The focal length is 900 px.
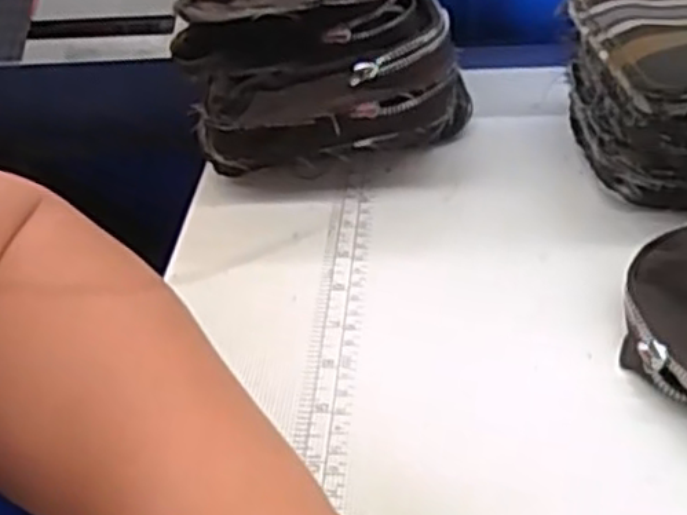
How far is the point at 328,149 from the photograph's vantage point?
0.483 m

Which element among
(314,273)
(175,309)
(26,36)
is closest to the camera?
(175,309)

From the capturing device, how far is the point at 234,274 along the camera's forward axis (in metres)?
0.442

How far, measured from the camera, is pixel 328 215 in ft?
1.555

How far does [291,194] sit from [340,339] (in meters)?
0.121

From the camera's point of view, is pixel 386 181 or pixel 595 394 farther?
pixel 386 181

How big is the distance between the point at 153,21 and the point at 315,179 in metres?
0.391

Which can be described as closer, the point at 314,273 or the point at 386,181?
the point at 314,273

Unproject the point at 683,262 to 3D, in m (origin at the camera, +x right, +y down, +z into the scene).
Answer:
(0.144, 0.002, 0.383)

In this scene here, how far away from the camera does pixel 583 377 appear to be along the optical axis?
14.66 inches

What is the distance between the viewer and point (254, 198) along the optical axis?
0.496 m

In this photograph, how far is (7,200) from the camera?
36.9 centimetres

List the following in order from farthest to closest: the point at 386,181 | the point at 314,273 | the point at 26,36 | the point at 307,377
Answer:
the point at 26,36 > the point at 386,181 > the point at 314,273 > the point at 307,377

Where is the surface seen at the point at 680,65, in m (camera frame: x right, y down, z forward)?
(0.155, -0.088, 0.412)

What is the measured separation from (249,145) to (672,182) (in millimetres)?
215

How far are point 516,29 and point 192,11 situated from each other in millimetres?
238

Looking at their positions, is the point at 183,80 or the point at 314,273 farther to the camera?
the point at 183,80

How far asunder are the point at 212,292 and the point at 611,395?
18.8 centimetres

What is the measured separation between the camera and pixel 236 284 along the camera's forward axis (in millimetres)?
437

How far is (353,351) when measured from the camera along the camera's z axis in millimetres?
394

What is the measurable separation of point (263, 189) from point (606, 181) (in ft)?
0.604

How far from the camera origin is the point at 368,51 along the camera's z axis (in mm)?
478

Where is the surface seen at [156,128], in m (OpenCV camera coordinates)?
(-0.142, -0.098, 0.681)
